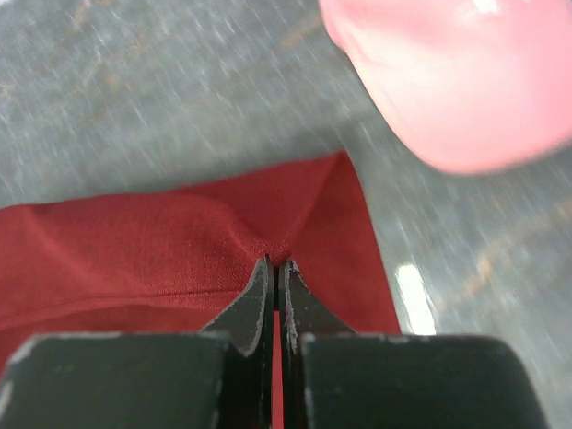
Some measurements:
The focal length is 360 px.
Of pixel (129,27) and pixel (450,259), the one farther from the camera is pixel (129,27).
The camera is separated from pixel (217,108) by 34.5cm.
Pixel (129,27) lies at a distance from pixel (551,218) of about 43.0cm.
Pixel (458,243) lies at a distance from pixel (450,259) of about 1.4cm.
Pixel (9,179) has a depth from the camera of 40.1cm.
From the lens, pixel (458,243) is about 29.2cm away.
